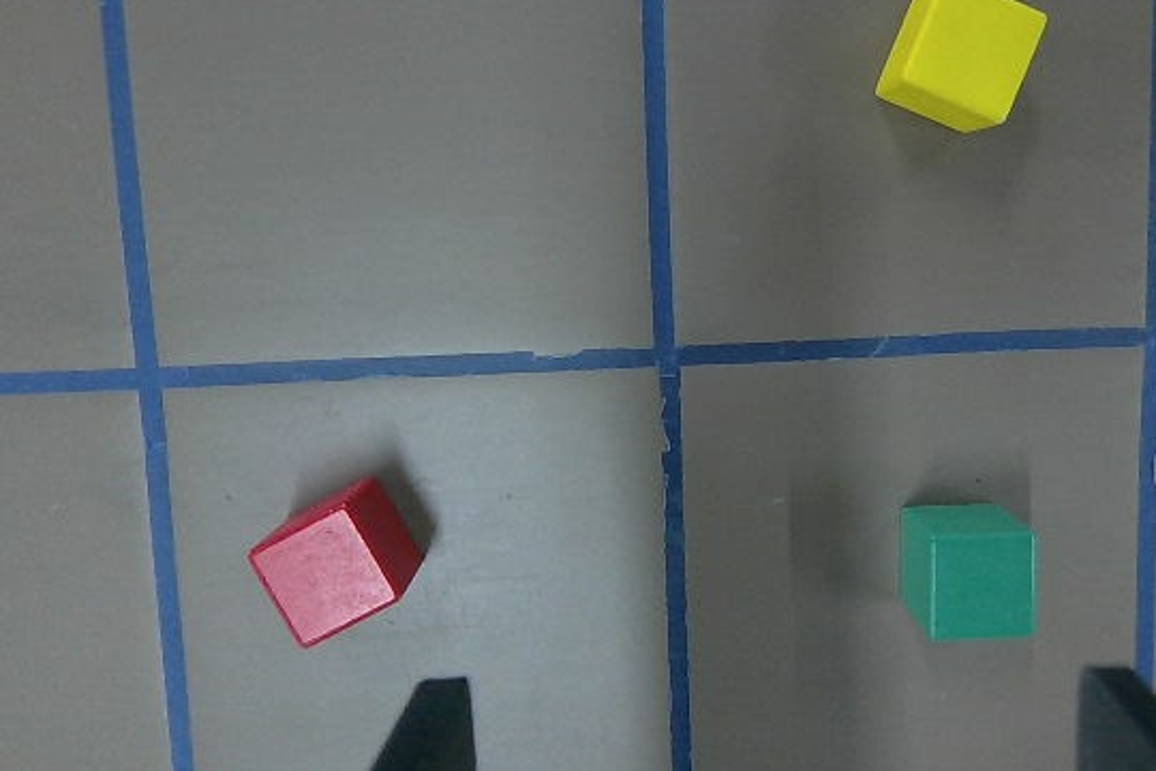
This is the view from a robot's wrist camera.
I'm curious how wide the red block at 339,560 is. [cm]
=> 6.4 centimetres
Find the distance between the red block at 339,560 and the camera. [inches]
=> It's 16.6 inches away.
